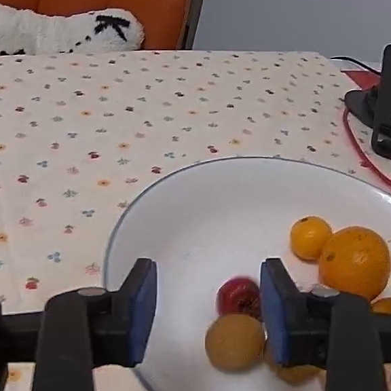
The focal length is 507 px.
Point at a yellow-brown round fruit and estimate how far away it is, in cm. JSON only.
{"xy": [235, 341], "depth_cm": 21.4}
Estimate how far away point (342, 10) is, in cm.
124.4
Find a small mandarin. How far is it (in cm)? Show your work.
Pixel: (309, 238)
Endpoints: (297, 258), (318, 217)
Span in the image = √((318 - 297)² + (258 - 217)²) = 46 px
Physical span ≈ 2.7 cm
Depth = focal length · physical span / span in the image = 507 · 2.7 / 46 = 29.8 cm
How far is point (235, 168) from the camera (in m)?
0.305
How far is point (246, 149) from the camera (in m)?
0.396
